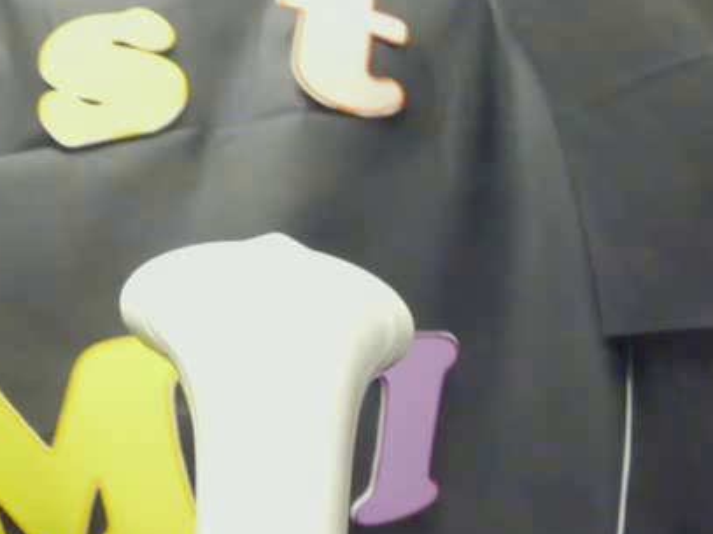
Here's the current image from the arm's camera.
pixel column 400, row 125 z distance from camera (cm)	78.5
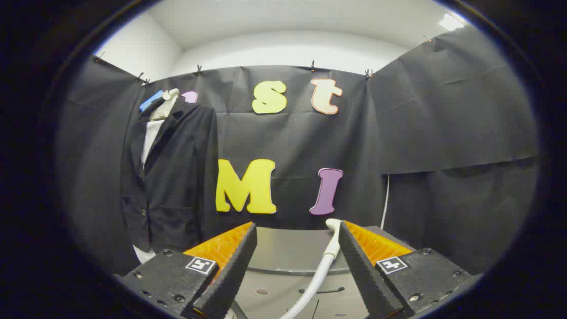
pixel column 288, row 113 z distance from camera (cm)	88.6
